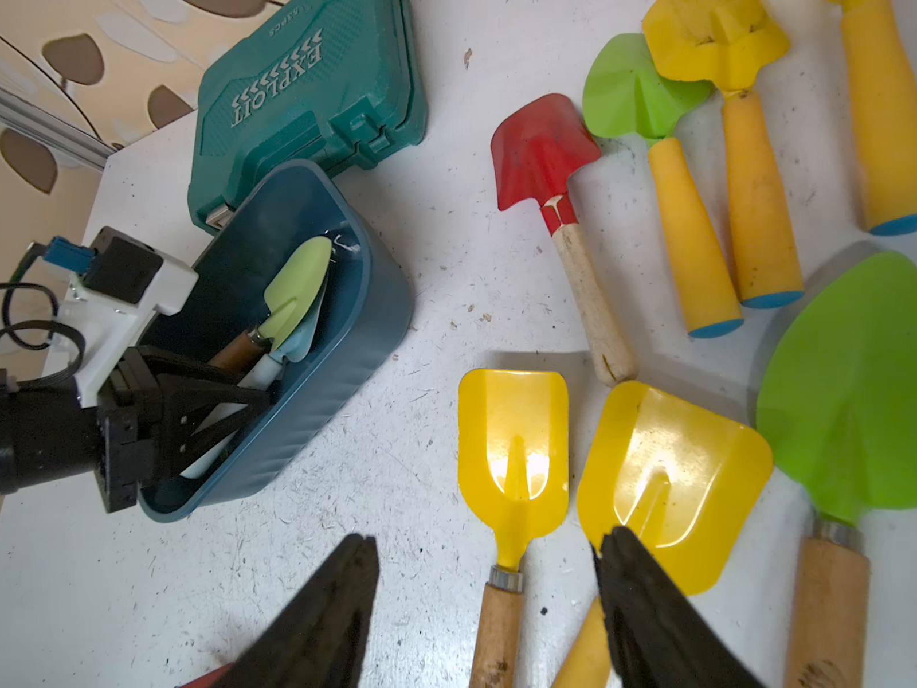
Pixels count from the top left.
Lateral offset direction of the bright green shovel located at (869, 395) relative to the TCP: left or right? Confirmed: right.
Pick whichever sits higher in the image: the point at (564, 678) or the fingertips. The fingertips are higher in the image.
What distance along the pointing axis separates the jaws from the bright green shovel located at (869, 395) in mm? 79 millimetres or so.
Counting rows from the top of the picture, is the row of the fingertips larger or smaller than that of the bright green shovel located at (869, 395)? The row number is larger for the fingertips.
